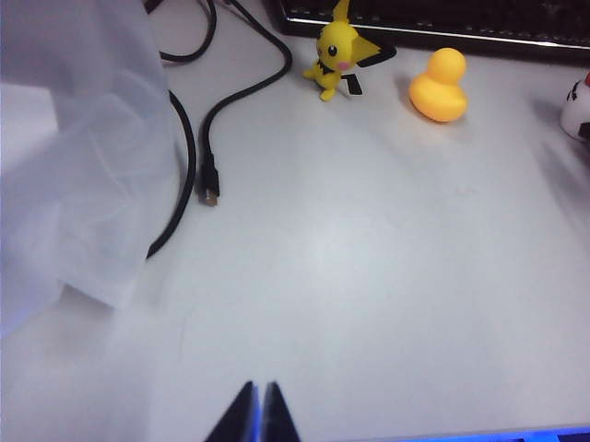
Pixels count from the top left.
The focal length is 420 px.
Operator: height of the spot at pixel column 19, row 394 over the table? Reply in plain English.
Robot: Its height is 0.0 inches.
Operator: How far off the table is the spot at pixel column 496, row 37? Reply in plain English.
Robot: It's 0.9 inches up.
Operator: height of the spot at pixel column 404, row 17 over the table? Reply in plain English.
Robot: It's 0.9 inches up.
